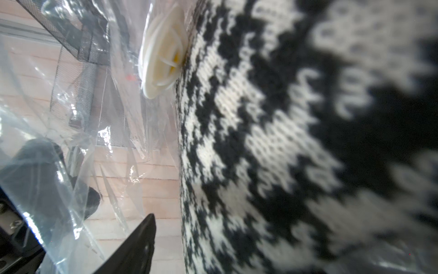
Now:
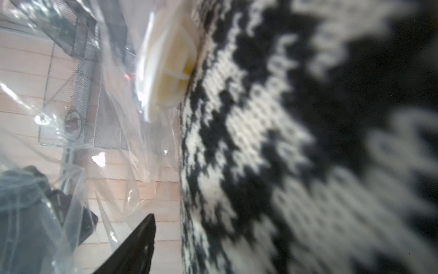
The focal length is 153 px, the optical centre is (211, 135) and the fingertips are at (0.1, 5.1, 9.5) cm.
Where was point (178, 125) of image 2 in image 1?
[177, 115]
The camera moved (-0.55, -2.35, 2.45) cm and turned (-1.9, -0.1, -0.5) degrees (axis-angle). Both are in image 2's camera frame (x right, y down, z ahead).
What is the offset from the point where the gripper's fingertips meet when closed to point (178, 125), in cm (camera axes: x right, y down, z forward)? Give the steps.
Same point in image 1: (177, 115)
Lens distortion: small, but non-square pixels can throw off triangulation
Estimated depth ~ 13.3 cm
Right of the camera = (x - centre x) * depth / focal length = (178 - 211) * 13.3 / 153 = -2.9 cm
Down from the camera = (y - centre y) * depth / focal length = (125 - 135) * 13.3 / 153 = -0.9 cm
From the fingertips = (right, down, depth) - fingertips = (-2.9, -0.9, 13.3) - (0.1, 5.1, 9.5) = (-3.0, -6.0, 3.8) cm
Between the fingers? no
